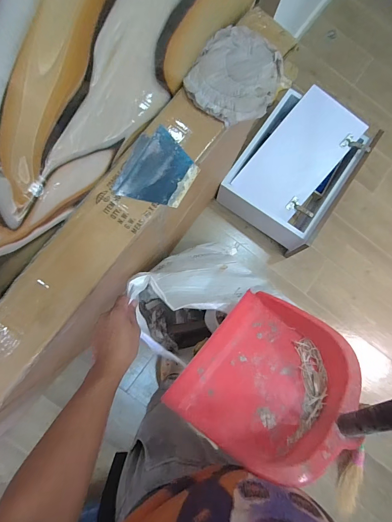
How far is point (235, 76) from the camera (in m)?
0.53
